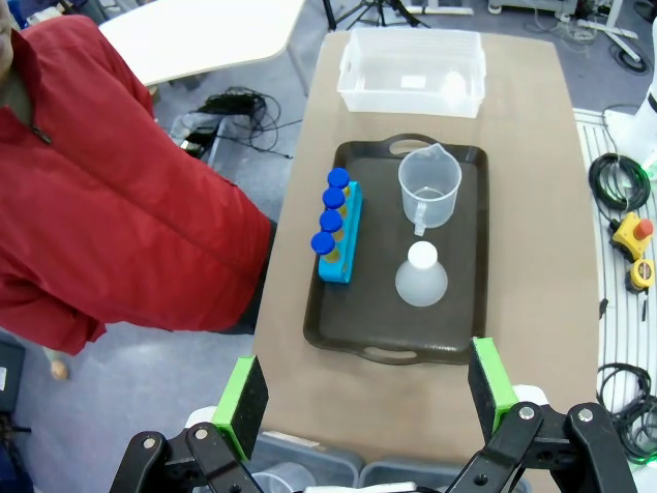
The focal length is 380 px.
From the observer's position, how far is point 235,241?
2.325 ft

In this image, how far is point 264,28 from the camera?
38.54 inches

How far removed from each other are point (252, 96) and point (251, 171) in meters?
0.494

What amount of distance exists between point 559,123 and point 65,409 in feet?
8.509

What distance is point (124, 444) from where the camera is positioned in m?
1.541

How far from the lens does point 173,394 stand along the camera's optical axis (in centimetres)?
158.7

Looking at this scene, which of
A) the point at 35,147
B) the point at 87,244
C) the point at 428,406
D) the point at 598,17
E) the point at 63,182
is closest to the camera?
the point at 35,147

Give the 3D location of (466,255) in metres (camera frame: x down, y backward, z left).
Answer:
(0.014, -0.605, -0.232)

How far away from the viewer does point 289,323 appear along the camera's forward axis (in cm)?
63.5

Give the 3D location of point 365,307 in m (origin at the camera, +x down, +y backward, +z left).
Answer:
(0.100, -0.613, -0.061)

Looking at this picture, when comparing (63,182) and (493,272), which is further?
(493,272)

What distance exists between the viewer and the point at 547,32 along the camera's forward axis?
1852mm

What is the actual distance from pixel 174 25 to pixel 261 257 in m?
0.998

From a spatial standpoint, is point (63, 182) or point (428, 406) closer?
point (63, 182)

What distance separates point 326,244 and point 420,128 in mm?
330

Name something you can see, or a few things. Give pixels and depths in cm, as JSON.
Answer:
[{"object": "blue rack", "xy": [342, 244], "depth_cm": 60.2}]

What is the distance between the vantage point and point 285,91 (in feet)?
6.857

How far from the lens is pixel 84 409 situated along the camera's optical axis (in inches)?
65.45
